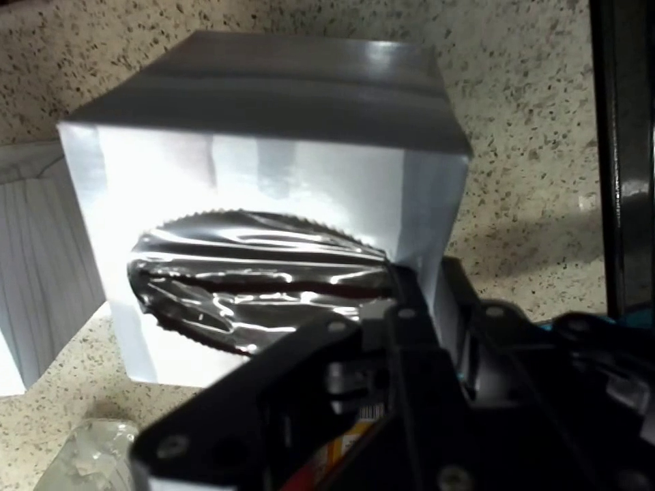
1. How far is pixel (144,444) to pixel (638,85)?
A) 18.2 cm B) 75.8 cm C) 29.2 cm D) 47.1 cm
C)
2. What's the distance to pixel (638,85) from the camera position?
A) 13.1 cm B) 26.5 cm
B)
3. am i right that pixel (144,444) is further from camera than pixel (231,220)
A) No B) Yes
A)
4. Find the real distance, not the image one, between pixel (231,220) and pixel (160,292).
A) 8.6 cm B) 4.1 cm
B)
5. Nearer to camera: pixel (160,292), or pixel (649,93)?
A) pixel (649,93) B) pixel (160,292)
B)
